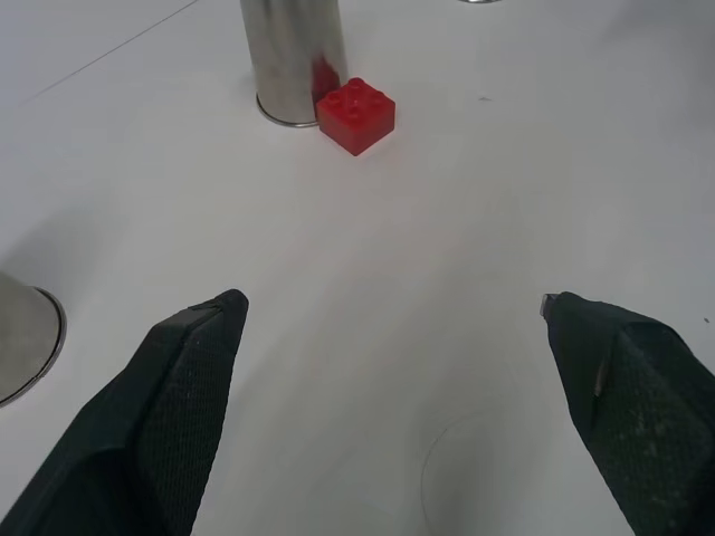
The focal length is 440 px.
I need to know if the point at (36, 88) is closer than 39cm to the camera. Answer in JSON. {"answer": true}
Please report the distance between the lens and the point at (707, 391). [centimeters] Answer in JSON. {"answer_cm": 6.0}
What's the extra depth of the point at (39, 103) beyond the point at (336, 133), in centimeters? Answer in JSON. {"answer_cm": 3.8}
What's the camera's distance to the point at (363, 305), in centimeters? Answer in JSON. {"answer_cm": 19.7}
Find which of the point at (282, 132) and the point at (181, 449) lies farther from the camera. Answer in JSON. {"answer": "point at (282, 132)"}
